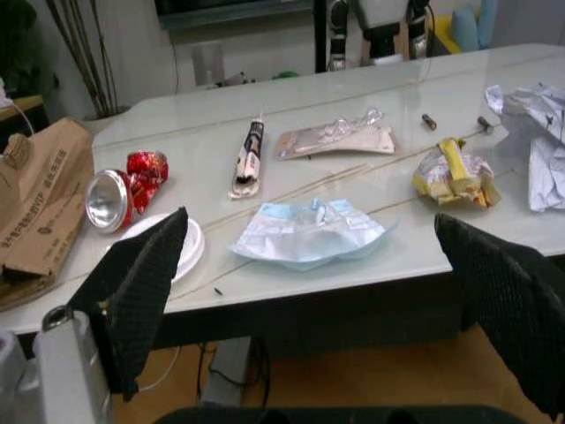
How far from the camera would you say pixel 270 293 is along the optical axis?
9.64 inches

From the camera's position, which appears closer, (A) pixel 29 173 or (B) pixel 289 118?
(A) pixel 29 173

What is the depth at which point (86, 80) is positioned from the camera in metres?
2.14

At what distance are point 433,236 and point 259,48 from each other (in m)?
2.44

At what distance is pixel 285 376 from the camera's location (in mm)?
1096

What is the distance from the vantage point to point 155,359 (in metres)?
1.20

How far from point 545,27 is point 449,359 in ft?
4.41

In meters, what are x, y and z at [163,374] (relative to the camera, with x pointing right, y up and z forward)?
(-0.474, -0.500, 1.153)

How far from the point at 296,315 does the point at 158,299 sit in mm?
176

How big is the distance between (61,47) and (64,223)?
2745 millimetres

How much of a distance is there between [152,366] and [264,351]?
18.38 inches

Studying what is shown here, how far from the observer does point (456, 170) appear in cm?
29.3

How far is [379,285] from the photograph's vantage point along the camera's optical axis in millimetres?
245

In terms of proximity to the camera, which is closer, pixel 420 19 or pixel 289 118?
pixel 289 118

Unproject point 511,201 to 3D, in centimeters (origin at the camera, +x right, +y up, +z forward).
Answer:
(24.7, 0.7, 30.2)

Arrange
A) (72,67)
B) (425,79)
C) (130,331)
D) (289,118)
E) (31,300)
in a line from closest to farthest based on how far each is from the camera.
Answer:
(130,331)
(31,300)
(289,118)
(425,79)
(72,67)

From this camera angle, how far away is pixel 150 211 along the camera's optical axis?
0.37m

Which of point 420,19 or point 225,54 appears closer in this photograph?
point 420,19

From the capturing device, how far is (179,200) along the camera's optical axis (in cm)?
38.6

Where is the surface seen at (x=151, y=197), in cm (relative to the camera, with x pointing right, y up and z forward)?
(-17.5, 1.4, 38.6)

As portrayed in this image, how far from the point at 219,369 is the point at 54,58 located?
8.285ft

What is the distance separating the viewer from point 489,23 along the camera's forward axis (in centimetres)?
220.5

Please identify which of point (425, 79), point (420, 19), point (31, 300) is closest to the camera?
point (31, 300)
